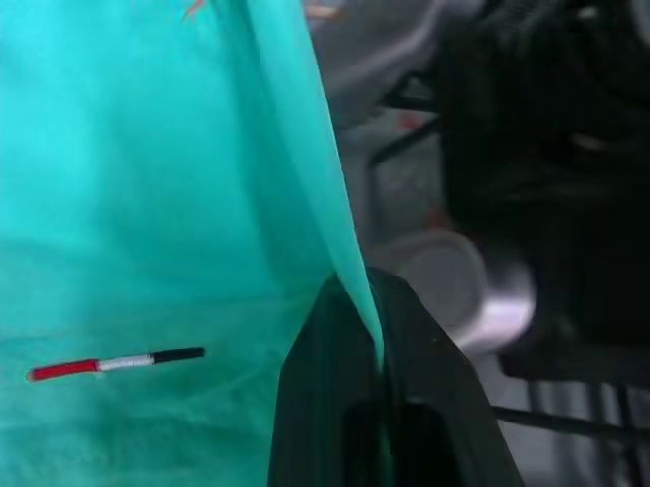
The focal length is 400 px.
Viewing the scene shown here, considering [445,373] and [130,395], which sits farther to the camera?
[130,395]

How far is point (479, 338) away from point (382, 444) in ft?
0.769

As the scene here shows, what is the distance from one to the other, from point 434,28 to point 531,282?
215mm

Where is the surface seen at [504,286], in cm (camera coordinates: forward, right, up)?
(27.1, 12.1, -2.8)

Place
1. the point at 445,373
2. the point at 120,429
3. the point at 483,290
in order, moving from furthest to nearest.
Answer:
the point at 483,290 > the point at 120,429 > the point at 445,373

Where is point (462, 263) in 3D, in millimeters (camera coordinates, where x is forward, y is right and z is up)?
(275, 94, -12)

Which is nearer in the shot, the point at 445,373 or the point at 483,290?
the point at 445,373

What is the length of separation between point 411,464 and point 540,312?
267 mm

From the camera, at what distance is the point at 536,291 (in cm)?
28.4

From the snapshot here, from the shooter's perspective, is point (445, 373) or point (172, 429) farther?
point (172, 429)

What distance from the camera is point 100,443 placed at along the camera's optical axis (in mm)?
105

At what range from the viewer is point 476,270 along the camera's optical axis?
27.0 centimetres

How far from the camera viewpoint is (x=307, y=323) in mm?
73

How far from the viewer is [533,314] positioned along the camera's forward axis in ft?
0.937

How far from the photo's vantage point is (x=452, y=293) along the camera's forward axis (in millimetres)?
276

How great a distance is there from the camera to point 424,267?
11.41 inches

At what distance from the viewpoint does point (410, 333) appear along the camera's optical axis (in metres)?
0.068

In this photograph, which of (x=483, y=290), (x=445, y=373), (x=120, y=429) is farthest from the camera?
(x=483, y=290)

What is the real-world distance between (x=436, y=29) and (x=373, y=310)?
1.072ft

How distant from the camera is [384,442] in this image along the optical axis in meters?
0.062

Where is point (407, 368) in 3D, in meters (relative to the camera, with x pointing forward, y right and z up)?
(0.063, 0.013, -0.019)

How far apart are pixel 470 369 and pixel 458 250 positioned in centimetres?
22.2

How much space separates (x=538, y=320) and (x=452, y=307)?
70 mm
